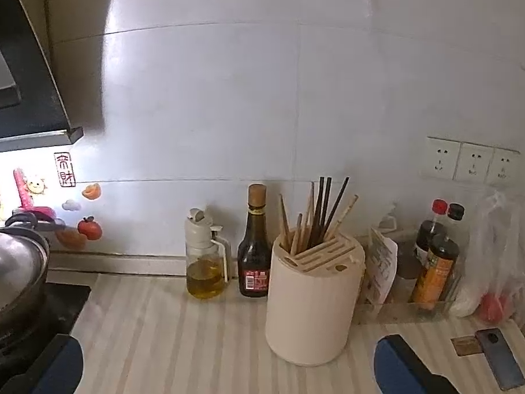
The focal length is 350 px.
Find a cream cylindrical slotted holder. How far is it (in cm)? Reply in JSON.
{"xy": [312, 301], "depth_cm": 49.8}
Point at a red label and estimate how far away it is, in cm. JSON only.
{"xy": [255, 281], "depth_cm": 70.5}
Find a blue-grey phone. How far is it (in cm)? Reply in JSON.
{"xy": [501, 359], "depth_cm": 52.4}
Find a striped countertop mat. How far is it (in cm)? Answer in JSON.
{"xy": [166, 350], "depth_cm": 61.9}
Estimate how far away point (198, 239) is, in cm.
66.2
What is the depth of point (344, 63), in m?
0.53
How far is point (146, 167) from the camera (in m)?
0.67
